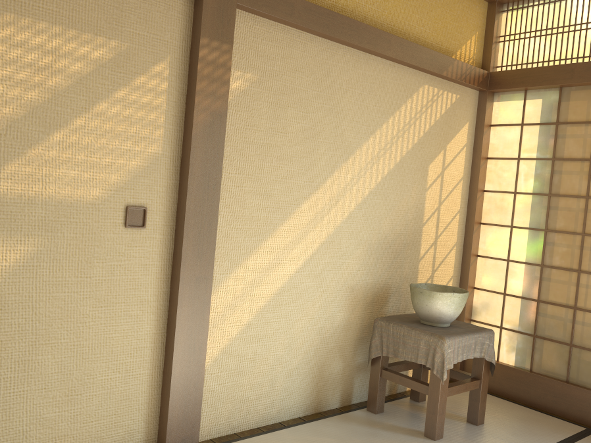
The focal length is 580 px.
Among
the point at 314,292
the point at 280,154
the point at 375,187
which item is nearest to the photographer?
the point at 280,154

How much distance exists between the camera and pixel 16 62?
229 cm

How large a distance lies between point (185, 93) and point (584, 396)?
315 cm

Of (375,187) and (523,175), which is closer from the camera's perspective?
(375,187)

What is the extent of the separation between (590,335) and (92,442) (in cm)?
311

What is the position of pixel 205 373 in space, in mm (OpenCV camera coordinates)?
(-467, 782, 3016)

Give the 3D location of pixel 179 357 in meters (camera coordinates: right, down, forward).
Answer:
(-0.56, 0.65, 2.82)

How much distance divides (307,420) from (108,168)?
1.87m

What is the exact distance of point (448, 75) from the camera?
159 inches

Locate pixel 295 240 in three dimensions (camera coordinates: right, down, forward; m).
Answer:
(0.00, 0.11, 3.34)

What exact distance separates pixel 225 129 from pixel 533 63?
2557 mm

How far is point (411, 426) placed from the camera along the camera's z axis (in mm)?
3493

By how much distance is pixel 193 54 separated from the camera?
9.08 ft

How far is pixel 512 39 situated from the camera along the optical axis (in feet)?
14.2

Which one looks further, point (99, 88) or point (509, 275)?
point (509, 275)

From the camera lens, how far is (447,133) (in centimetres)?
421

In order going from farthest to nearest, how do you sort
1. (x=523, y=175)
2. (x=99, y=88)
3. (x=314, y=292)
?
(x=523, y=175), (x=314, y=292), (x=99, y=88)

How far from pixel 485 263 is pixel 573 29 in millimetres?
1766

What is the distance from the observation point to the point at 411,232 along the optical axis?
13.2 ft

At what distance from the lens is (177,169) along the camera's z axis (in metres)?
2.80

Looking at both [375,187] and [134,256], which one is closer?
[134,256]

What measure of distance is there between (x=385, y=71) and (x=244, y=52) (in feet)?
3.63

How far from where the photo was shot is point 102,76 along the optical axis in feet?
8.26
